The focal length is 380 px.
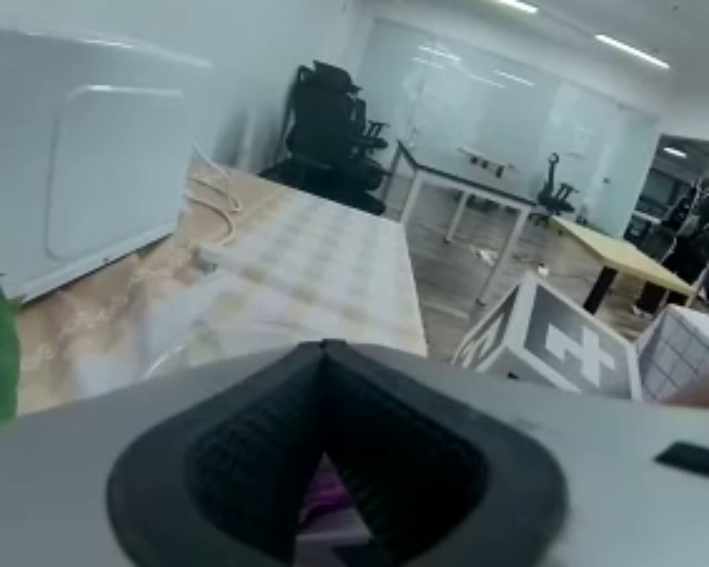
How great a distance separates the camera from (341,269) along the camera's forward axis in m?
0.614

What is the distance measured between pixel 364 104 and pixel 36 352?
5.343 meters

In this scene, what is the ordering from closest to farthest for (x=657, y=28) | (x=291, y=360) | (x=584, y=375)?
(x=291, y=360), (x=584, y=375), (x=657, y=28)

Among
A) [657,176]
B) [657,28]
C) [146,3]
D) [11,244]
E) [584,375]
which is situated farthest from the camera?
[657,176]

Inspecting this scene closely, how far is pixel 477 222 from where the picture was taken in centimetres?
397.4

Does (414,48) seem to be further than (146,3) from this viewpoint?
Yes

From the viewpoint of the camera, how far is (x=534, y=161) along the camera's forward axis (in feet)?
16.742

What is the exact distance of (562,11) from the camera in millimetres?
3962

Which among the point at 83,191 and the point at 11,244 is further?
the point at 83,191

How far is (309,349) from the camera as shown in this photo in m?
0.109

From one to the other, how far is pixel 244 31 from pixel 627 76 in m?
5.532

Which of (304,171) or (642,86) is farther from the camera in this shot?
(642,86)

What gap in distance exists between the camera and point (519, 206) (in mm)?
2170

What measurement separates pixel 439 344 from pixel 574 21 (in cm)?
500.0

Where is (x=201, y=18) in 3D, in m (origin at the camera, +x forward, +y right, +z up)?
(1.353, -0.706, 1.186)

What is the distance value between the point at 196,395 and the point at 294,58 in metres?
3.399

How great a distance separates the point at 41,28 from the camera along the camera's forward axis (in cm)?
16.8

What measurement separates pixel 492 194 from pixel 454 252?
1.149 m

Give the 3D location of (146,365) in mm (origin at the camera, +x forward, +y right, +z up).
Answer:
(312, -177, -79)

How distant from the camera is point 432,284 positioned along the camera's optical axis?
8.274 feet

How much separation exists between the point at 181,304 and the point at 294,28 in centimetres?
297.5

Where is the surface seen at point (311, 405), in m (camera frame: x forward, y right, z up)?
(0.109, -0.011, -0.034)

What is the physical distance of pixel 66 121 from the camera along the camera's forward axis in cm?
23.2
